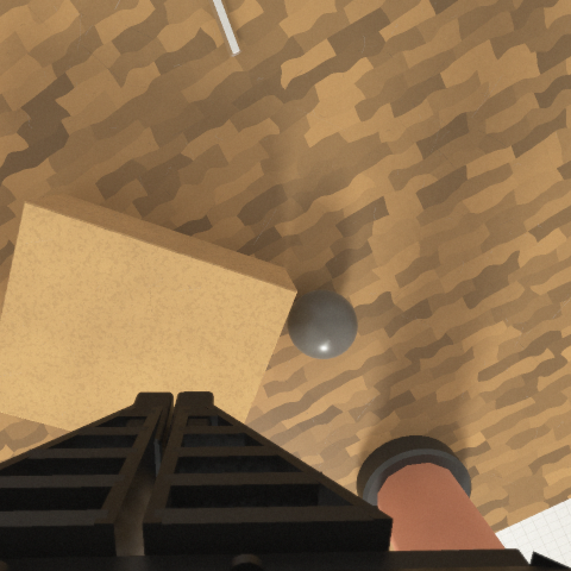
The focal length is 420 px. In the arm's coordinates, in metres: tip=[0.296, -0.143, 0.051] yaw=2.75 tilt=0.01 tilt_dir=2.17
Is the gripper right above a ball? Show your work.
Ball: pixel (322, 324)
Going straight down, the gripper lands at: (201, 281)
Gap right in the picture ≈ 0.075 m
Gap up in the picture ≈ -0.032 m
Picture right, in the arm's axes = (cos(yaw), sin(yaw)) = (cos(2.75), sin(2.75)) = (-0.924, 0.382)
Picture up, in the arm's axes = (-sin(yaw), cos(yaw)) = (-0.382, -0.924)
Move = gap right × picture right + gap up × picture up = 0.075 × (-0.924, 0.382) + (-0.032) × (-0.382, -0.924) = (-0.057, 0.058) m
Target = tip + move = (0.296, -0.143) + (-0.057, 0.058) = (0.239, -0.085) m
Length of the move = √((-0.057)² + 0.058²) = 0.081 m
Lined up (within 0.02 m)? 0.081 ≥ 0.02, so no
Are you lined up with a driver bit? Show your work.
Driver bit: pixel (226, 26)
Going straight down, the gripper lands at: (201, 281)
Gap right in the picture ≈ 0.015 m
Gap up in the picture ≈ 0.145 m
Picture right, in the arm's axes = (cos(yaw), sin(yaw)) = (cos(2.75), sin(2.75)) = (-0.924, 0.382)
Picture up, in the arm's axes = (-sin(yaw), cos(yaw)) = (-0.382, -0.924)
Move = gap right × picture right + gap up × picture up = 0.015 × (-0.924, 0.382) + 0.145 × (-0.382, -0.924) = (-0.069, -0.128) m
Target = tip + move = (0.296, -0.143) + (-0.069, -0.128) = (0.227, -0.271) m
Length of the move = √((-0.069)² + (-0.128)²) = 0.145 m
Lined up (within 0.02 m)? 0.145 ≥ 0.02, so no
